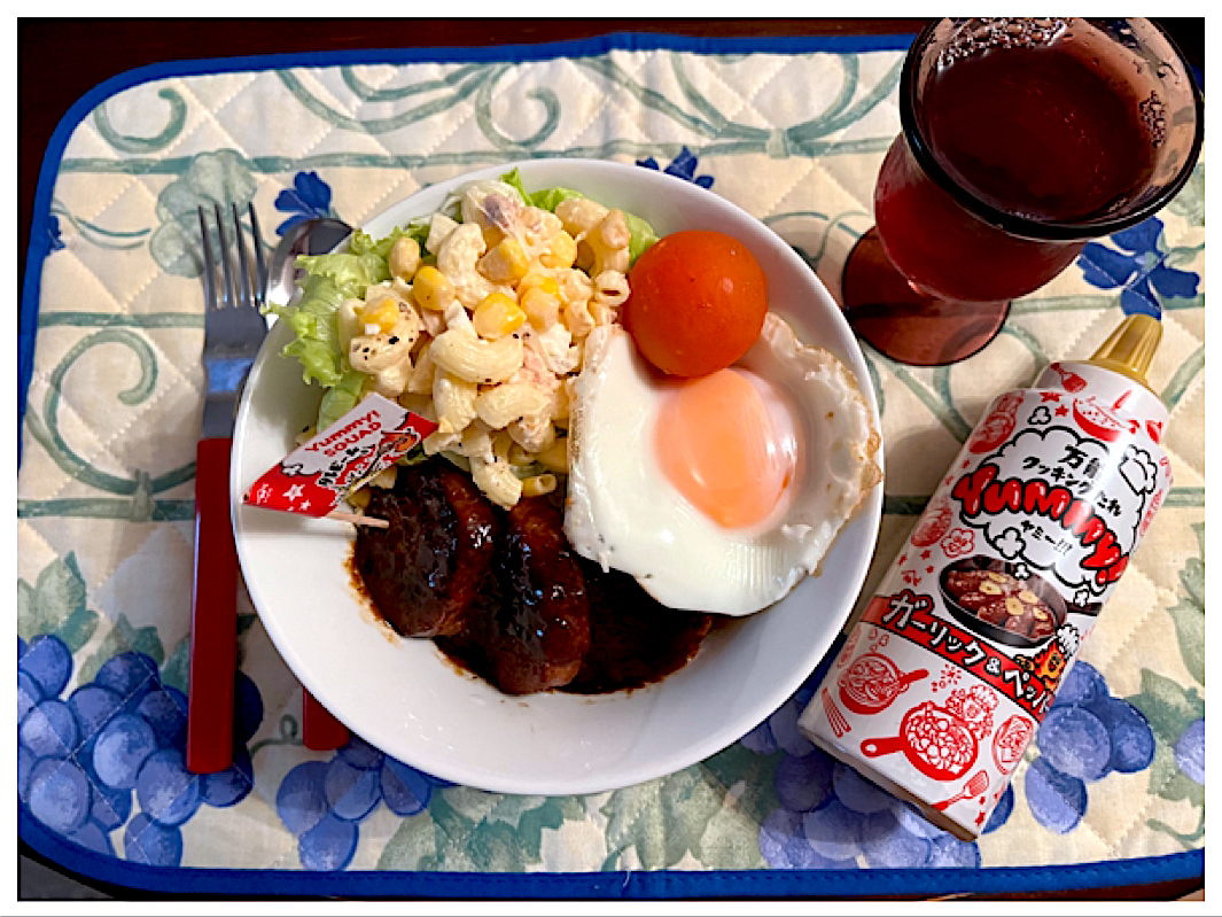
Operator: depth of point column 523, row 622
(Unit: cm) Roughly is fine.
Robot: Its depth is about 32 cm.
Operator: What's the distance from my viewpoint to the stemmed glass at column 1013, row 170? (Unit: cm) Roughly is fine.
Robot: The camera is 32 cm from the stemmed glass at column 1013, row 170.
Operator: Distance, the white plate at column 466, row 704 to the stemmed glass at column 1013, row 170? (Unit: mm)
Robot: 234 mm
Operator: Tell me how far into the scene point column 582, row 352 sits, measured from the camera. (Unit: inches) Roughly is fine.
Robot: Roughly 13 in from the viewpoint.
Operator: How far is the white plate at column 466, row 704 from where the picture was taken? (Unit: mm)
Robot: 331 mm or so.
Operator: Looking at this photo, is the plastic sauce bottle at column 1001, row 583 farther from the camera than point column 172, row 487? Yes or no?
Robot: no
